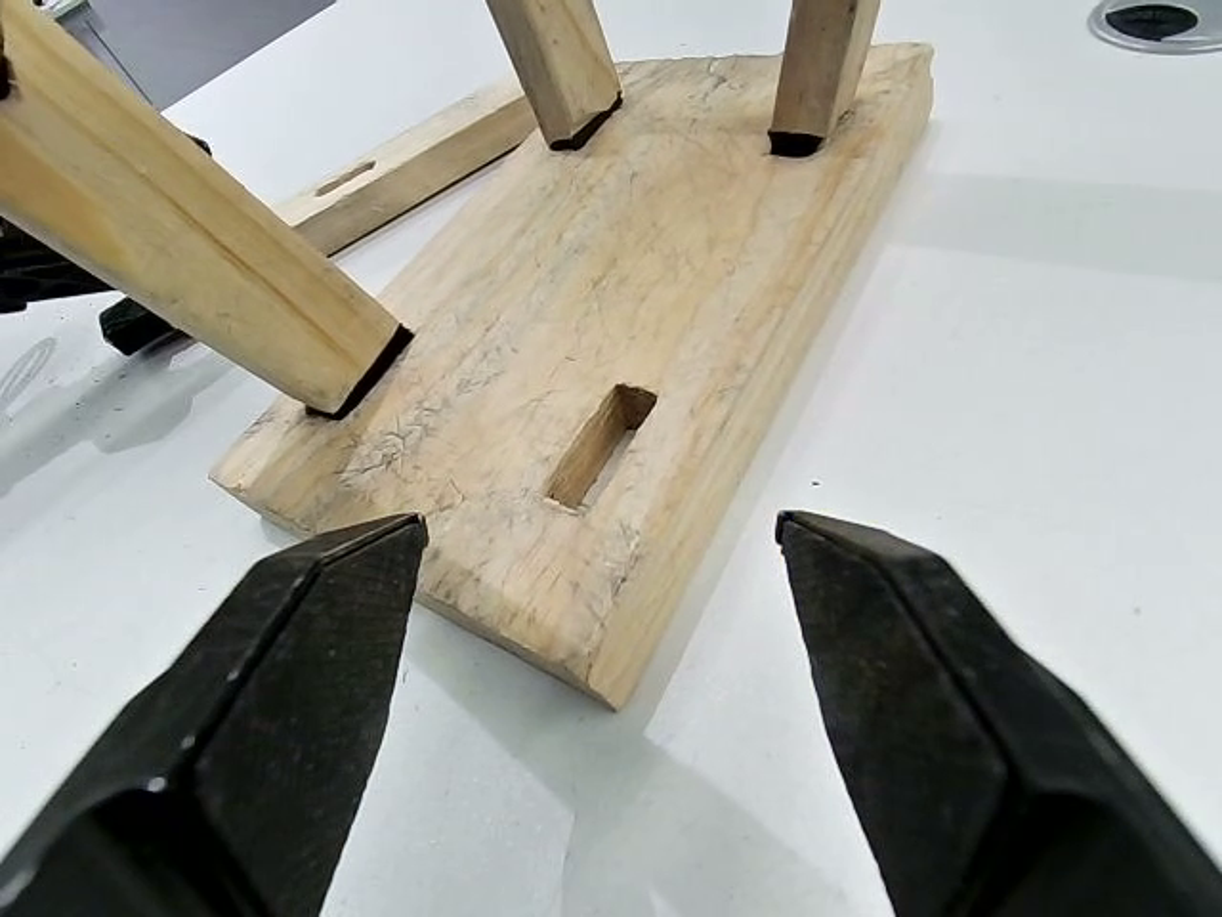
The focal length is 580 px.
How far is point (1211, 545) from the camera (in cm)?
11.6
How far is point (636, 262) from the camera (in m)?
0.171
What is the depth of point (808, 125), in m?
0.171
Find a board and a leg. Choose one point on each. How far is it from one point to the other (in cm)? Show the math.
Board: at (617, 310), depth ≈ 16.2 cm
Leg: at (104, 182), depth ≈ 12.1 cm
Difference in the image plane ≈ 11.0 cm
Depth difference = 16.2 - 12.1 = 4.1 cm
Total distance = √(difference in the image plane² + depth difference²) = √(11.0² + 4.1²) = 11.7 cm
